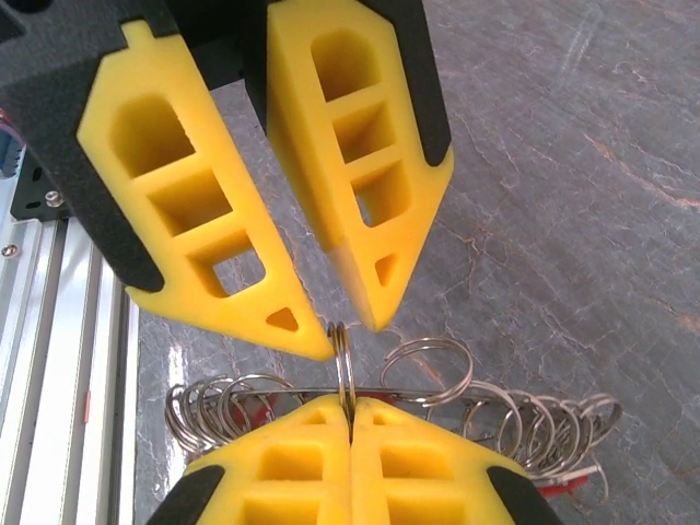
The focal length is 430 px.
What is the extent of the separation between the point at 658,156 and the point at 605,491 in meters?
0.28

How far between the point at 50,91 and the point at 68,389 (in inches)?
10.40

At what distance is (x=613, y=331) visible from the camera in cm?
27.9

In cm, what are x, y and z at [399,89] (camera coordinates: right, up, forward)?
(0.8, 3.1, 7.8)

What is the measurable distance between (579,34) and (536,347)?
0.39m

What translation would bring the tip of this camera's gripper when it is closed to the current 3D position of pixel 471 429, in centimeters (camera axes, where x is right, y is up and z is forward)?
(6.5, -6.0, 14.5)

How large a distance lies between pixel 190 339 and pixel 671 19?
61.2 centimetres

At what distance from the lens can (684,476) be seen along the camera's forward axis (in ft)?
0.76

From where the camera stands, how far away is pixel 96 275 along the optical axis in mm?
308

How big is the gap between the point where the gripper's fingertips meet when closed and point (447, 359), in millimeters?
188

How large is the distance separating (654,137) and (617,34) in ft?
0.56

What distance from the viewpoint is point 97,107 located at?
6.2cm

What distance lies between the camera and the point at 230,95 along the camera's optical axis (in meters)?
0.42

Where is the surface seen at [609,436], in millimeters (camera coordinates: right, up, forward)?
(147, -102, 244)

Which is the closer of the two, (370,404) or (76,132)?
(76,132)

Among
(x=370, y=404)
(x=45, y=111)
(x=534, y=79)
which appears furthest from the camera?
(x=534, y=79)

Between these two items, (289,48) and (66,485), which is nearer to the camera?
(289,48)

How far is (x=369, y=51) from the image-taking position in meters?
0.08

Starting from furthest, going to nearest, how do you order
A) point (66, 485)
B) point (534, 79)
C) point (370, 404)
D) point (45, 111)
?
1. point (534, 79)
2. point (66, 485)
3. point (370, 404)
4. point (45, 111)

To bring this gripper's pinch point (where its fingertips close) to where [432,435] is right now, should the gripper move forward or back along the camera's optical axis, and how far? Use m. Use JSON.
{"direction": "back", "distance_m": 0.021}

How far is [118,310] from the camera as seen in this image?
11.54 inches

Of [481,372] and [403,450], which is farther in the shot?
[481,372]

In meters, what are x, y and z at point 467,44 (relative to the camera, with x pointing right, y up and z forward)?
(0.123, 0.234, 0.463)

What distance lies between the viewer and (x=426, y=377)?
263mm

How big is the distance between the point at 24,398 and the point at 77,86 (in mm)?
278

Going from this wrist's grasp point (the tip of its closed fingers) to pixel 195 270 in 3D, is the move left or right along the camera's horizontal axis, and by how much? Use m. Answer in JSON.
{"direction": "left", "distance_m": 0.027}

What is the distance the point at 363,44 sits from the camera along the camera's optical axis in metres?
0.07
